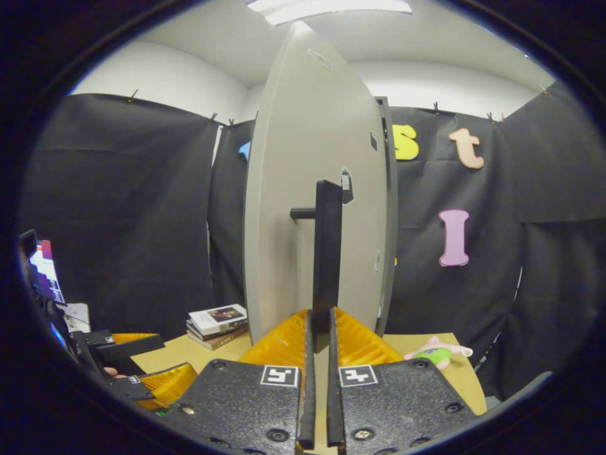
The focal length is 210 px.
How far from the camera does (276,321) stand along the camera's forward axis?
0.121m

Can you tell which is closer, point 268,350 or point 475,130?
point 268,350

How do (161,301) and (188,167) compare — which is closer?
(161,301)

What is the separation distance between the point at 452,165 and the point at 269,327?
3.723ft

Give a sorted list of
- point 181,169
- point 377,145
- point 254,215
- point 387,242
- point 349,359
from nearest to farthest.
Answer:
point 349,359
point 254,215
point 377,145
point 387,242
point 181,169

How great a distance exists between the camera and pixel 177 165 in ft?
3.401

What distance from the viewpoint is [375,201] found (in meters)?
0.345

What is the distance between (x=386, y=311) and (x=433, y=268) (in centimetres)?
58.5

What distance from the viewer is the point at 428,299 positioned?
32.33 inches

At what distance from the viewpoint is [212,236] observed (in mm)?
1219

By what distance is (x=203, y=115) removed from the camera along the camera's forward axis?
1.143 meters

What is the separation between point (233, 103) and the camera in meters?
1.581

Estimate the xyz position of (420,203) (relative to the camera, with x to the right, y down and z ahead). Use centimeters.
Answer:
(57.8, -14.1, 87.9)

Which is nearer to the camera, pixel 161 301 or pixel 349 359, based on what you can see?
pixel 349 359

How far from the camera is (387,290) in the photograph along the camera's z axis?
42.5cm

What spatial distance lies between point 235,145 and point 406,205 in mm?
1197

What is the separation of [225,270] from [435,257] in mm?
1182

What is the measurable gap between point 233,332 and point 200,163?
3.776 ft

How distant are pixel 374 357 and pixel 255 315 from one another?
2.99 inches

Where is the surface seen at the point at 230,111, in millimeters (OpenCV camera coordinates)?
(-726, -1259, 1561)

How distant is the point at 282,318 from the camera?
0.127m

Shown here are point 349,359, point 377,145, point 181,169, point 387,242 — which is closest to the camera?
point 349,359

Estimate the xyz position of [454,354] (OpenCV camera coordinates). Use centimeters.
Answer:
(54.3, 53.1, 44.1)
